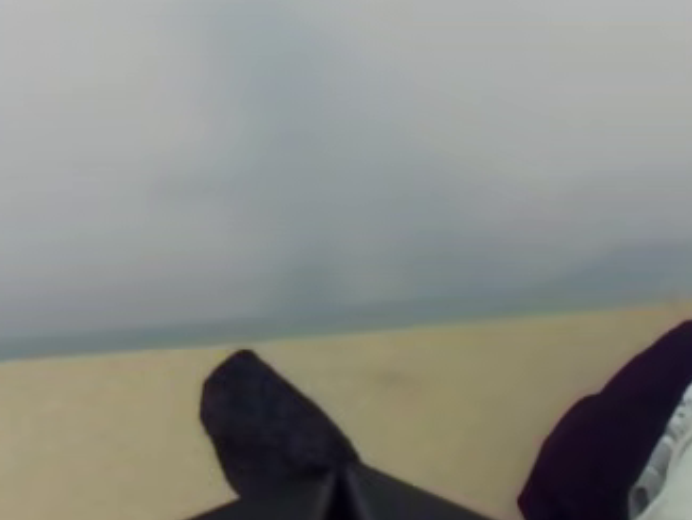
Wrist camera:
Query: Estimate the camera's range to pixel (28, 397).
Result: about 439 millimetres
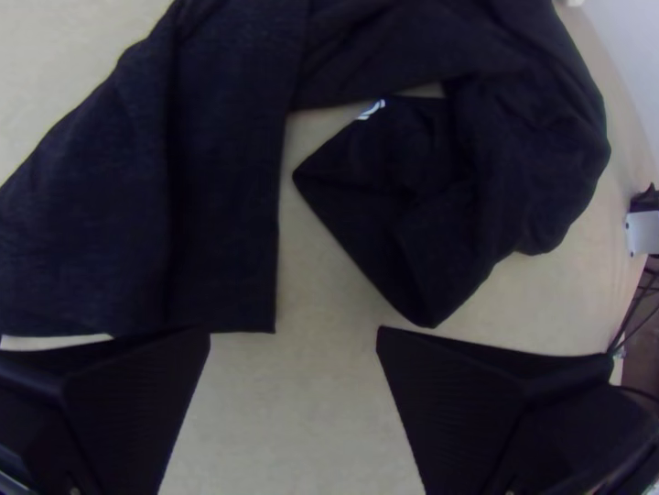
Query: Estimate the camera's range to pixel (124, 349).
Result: about 58 millimetres
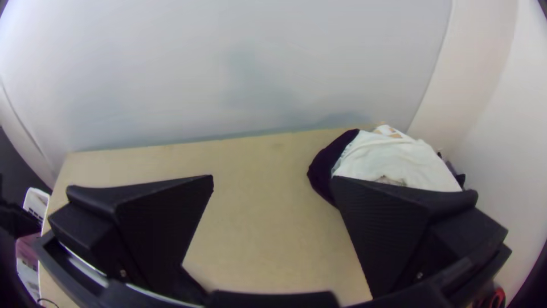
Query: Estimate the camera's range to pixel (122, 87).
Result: about 394 millimetres
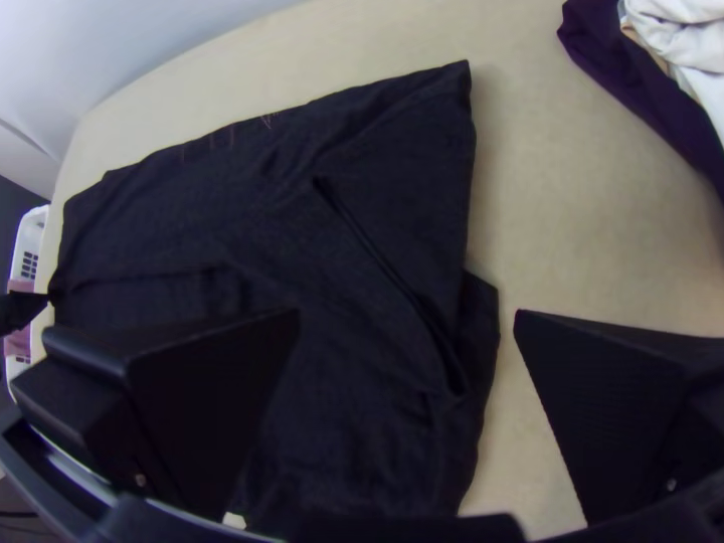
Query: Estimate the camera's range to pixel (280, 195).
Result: about 262 millimetres
